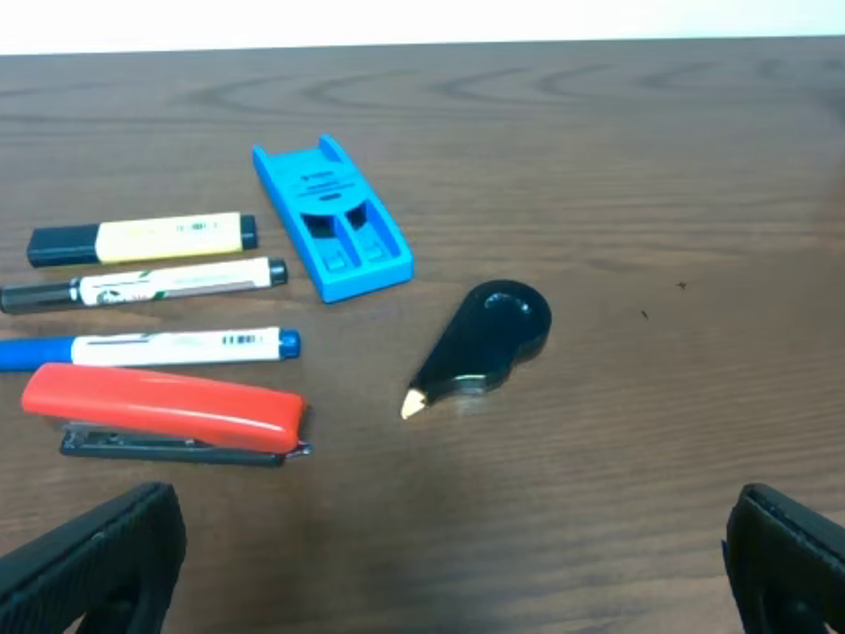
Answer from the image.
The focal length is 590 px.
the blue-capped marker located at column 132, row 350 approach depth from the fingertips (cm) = 16.2
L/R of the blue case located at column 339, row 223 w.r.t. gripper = left
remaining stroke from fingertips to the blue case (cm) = 24.8
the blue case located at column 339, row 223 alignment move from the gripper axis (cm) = 6.3 to the left / 3.2 down
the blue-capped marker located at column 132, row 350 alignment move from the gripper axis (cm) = 14.6 to the left / 6.4 down
